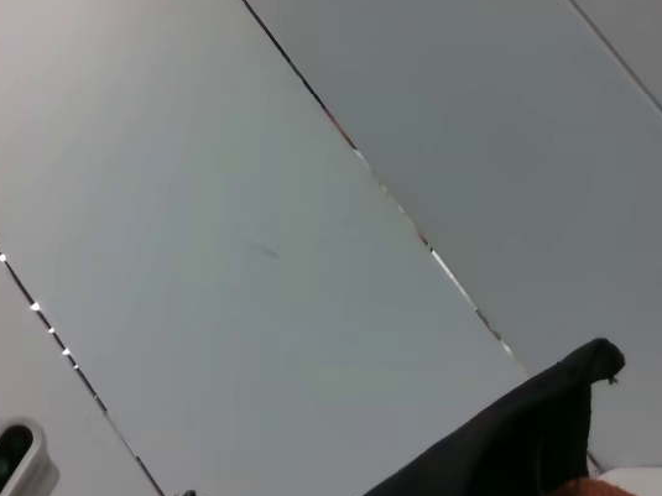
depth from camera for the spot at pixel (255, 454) 0.809m
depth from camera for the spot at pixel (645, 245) 0.701m
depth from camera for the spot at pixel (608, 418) 0.848m
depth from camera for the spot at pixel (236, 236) 0.862m
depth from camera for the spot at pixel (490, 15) 0.685m
